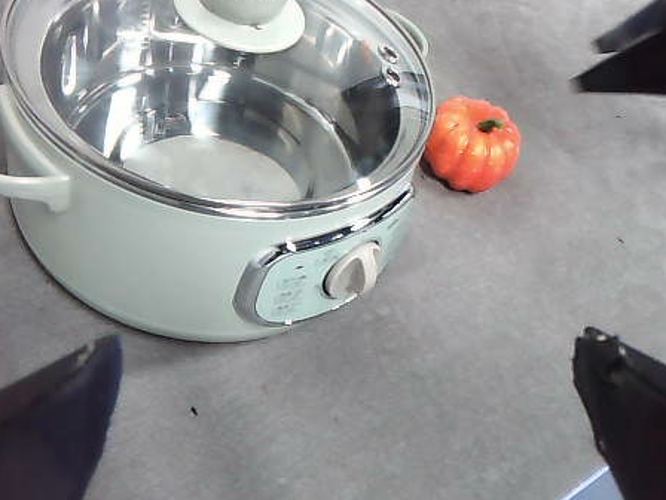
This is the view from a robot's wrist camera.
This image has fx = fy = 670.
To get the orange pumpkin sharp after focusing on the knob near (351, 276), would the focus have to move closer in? No.
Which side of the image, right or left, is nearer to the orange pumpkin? Right.
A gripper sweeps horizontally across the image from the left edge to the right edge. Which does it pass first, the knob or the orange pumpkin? The knob.
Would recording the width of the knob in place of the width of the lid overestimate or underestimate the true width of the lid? Underestimate.
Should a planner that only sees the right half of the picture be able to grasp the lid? No.
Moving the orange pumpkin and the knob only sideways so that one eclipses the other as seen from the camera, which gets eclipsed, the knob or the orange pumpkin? The orange pumpkin.
